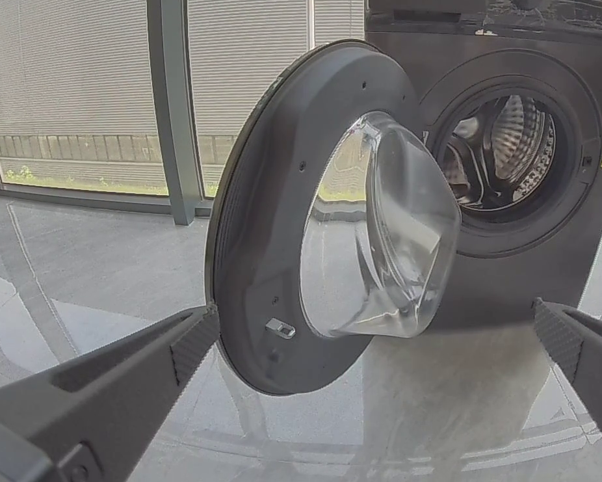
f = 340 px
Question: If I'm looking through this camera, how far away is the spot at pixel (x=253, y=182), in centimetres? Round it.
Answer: 27 centimetres

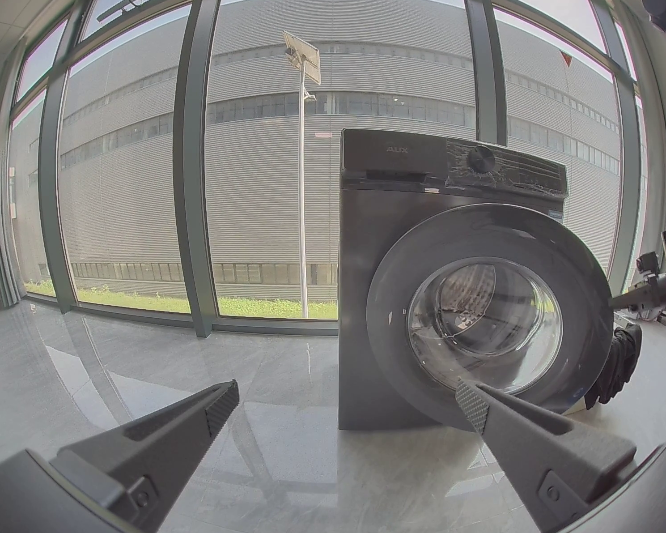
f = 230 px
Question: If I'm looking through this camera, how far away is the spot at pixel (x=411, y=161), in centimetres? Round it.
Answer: 42 centimetres

